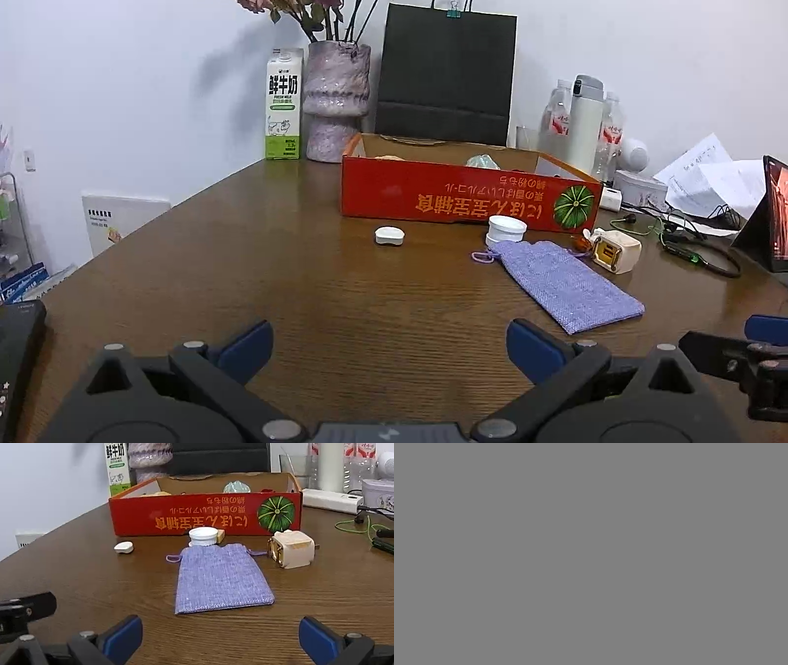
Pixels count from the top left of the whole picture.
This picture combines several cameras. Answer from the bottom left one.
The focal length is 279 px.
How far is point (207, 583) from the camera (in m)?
0.31
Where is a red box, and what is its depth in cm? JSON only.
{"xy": [206, 517], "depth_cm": 44.1}
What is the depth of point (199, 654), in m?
0.21
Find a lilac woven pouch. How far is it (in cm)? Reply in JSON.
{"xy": [221, 579], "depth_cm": 31.3}
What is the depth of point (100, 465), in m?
0.89
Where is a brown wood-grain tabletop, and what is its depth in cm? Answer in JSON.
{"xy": [371, 601], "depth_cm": 25.6}
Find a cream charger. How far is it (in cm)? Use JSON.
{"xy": [292, 551], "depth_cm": 32.7}
